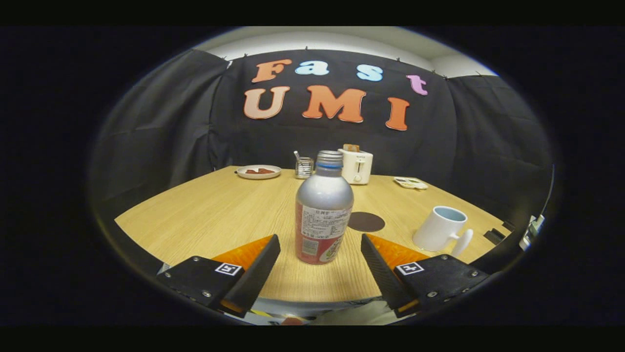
<question>4.6 cm of clearance, enough for the bottle? Write 1 for yes and 0 for no.</question>
<answer>0</answer>
<question>Depth reading at the white toaster (centimetres)?</question>
<answer>57.0 cm.</answer>
<question>Does the dark round coaster or the white cup sit farther from the camera?</question>
<answer>The dark round coaster.</answer>
